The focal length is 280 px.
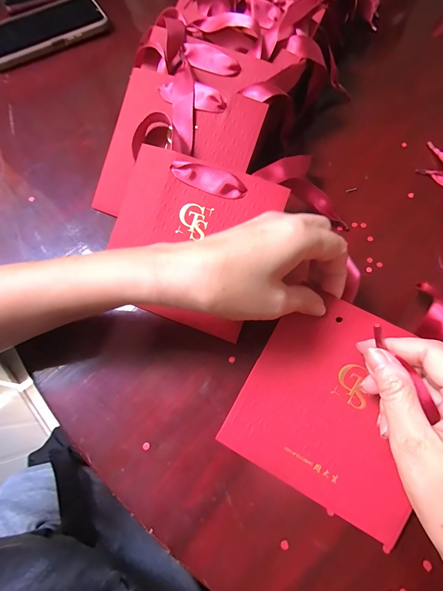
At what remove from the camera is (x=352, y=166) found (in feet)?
1.03

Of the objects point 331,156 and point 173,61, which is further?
point 331,156

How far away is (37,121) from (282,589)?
1.708ft

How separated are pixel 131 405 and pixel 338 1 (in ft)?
1.53

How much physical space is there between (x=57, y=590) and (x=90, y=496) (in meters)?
0.14

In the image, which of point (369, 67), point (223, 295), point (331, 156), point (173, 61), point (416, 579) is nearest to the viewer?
point (223, 295)

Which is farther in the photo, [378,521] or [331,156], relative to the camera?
[331,156]

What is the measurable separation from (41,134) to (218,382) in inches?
14.54

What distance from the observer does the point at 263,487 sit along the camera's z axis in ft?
0.69

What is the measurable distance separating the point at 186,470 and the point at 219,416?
1.81 inches

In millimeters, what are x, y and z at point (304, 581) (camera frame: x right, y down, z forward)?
(57, 195, 194)

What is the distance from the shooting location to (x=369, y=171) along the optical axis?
311mm

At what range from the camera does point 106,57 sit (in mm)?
415

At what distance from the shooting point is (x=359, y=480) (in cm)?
20.5

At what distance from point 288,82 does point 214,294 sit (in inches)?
9.65

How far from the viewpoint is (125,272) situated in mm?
157

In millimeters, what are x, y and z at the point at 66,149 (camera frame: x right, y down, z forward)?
(-180, -169, 328)

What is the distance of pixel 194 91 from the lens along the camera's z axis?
0.26m

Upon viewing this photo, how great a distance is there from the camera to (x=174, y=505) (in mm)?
209

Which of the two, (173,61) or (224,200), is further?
(173,61)

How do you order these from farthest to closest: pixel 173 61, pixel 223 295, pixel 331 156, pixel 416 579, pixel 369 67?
pixel 369 67
pixel 331 156
pixel 173 61
pixel 416 579
pixel 223 295

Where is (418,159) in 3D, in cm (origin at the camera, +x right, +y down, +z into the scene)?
(21.6, -15.0, 31.2)

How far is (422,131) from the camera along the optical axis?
325mm
